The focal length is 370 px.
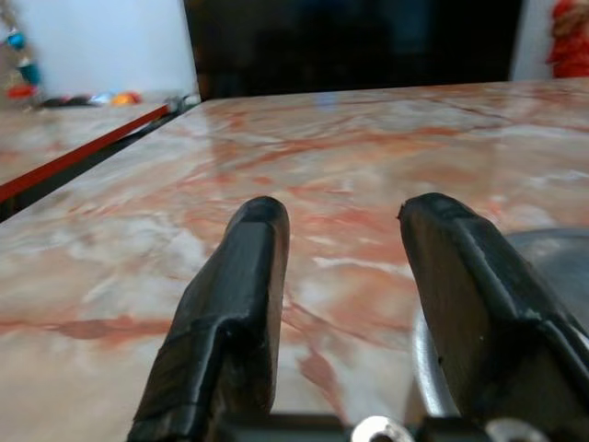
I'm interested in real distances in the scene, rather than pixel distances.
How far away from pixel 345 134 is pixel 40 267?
39.4 centimetres

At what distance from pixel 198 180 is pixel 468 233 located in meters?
0.388

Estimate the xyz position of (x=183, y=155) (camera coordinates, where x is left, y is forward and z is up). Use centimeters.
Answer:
(15.5, 52.0, 8.6)

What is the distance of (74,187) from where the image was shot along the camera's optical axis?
44.1cm

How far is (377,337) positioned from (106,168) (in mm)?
437

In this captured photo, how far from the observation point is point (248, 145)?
1.729 ft

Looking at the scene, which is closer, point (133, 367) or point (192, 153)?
point (133, 367)

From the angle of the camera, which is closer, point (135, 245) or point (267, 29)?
point (135, 245)

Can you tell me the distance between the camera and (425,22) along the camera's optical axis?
0.992 meters

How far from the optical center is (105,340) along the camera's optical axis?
8.30 inches

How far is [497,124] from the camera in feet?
1.678

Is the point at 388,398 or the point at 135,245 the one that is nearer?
the point at 388,398

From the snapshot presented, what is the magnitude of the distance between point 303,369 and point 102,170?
0.421 metres

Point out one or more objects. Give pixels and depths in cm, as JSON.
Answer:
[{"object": "plate", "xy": [552, 254], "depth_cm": 19.1}]

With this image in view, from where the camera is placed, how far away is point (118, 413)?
0.166m

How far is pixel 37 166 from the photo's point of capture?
555mm

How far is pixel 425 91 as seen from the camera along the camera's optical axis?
29.98 inches

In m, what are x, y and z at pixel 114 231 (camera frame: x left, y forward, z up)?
(0.159, 0.329, -0.013)
